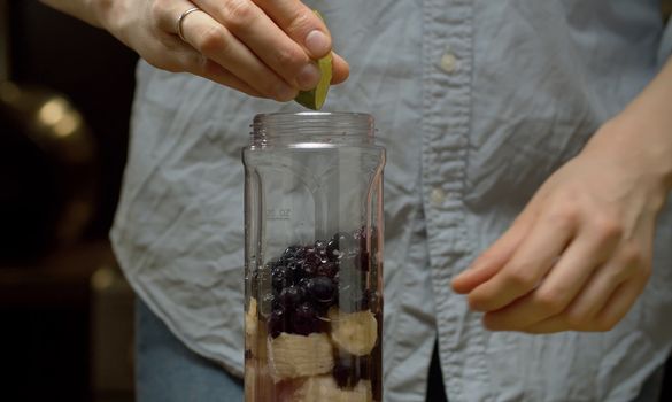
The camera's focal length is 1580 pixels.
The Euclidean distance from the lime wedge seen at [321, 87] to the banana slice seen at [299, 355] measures 0.147 m.
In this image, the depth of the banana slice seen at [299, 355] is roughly 0.832 m.
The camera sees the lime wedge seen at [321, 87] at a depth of 0.863 m.
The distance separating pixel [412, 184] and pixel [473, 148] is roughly 0.050 m.
